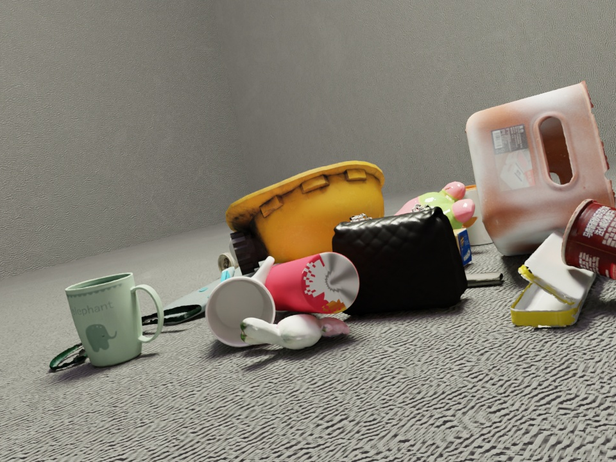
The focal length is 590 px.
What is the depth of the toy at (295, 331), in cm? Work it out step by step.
Opposite edges: (240, 332), (349, 332)
Physical size across the line of sight ≈ 12.0 cm
Size in the image = 349 - 240 = 109 px
Distance = focal length × physical size / size in the image = 590 × 12.0 / 109 = 65.0 cm
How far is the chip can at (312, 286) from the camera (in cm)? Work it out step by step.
Opposite edges: (272, 296), (358, 275)
Physical size across the line of sight ≈ 11.1 cm
Size in the image = √((358 - 272)² + (296 - 275)²) = 89 px
Distance = focal length × physical size / size in the image = 590 × 11.1 / 89 = 73.6 cm
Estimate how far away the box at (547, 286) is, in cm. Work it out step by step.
Opposite edges: (552, 233), (552, 327)
Physical size across the line of sight ≈ 10.2 cm
Size in the image = 327 - 233 = 94 px
Distance = focal length × physical size / size in the image = 590 × 10.2 / 94 = 64.0 cm
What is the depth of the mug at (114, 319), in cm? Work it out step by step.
Opposite edges: (75, 329), (162, 303)
Physical size across the line of sight ≈ 11.4 cm
Size in the image = √((162 - 75)² + (329 - 303)²) = 91 px
Distance = focal length × physical size / size in the image = 590 × 11.4 / 91 = 73.9 cm
